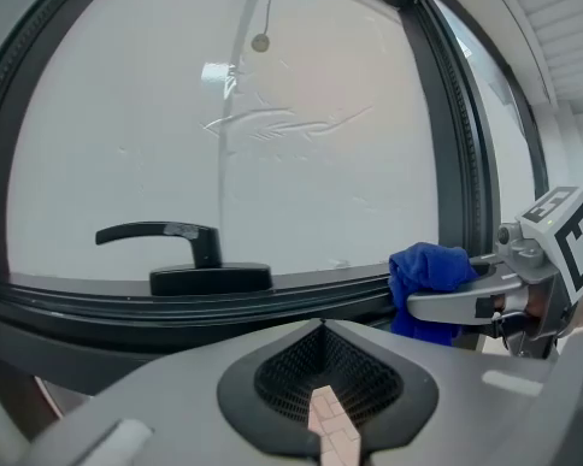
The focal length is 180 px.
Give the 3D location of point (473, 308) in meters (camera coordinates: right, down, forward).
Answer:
(0.138, 0.060, 0.092)

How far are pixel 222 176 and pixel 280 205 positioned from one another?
0.252 ft

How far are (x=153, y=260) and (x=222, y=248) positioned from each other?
8.4 cm

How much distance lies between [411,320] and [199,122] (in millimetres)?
320

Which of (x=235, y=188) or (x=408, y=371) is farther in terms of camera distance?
(x=235, y=188)

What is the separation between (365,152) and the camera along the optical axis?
255 millimetres

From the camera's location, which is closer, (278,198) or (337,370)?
(337,370)

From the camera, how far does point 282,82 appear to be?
0.718ft

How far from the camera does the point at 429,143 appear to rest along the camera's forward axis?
295 mm

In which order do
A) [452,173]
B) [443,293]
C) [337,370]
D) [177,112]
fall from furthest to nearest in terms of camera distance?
[452,173] → [177,112] → [443,293] → [337,370]

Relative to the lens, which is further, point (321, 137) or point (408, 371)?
point (321, 137)

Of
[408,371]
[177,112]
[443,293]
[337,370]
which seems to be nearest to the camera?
[408,371]

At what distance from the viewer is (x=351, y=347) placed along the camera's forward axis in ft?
0.252

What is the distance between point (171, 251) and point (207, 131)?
0.478ft

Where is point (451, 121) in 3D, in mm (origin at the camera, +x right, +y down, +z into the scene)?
(309, -231, 246)

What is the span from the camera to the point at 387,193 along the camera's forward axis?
267 millimetres

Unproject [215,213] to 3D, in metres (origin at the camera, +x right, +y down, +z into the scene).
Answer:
(-0.089, -0.022, 0.207)

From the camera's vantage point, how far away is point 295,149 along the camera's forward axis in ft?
0.747

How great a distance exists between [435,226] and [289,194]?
0.305 m

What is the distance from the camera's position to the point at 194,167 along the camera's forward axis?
7.85 inches

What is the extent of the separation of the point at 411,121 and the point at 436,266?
12.76 inches

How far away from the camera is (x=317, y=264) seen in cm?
24.0

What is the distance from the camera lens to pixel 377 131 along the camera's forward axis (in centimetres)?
26.0
